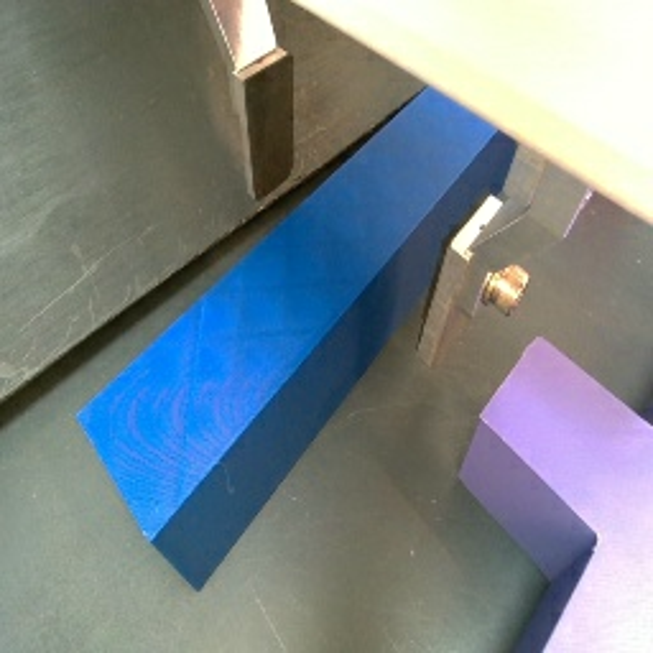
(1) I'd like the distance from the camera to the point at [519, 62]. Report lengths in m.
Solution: 0.061 metres from the camera.
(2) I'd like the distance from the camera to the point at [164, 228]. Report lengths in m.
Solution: 0.166 metres from the camera.
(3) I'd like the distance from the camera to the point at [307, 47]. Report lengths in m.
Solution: 0.197 metres from the camera.
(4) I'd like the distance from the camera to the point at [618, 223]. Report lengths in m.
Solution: 0.184 metres from the camera.
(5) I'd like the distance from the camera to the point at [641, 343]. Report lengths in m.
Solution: 0.152 metres from the camera.
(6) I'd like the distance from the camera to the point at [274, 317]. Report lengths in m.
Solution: 0.118 metres from the camera.
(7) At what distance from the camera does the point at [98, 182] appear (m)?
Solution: About 0.155 metres from the camera.
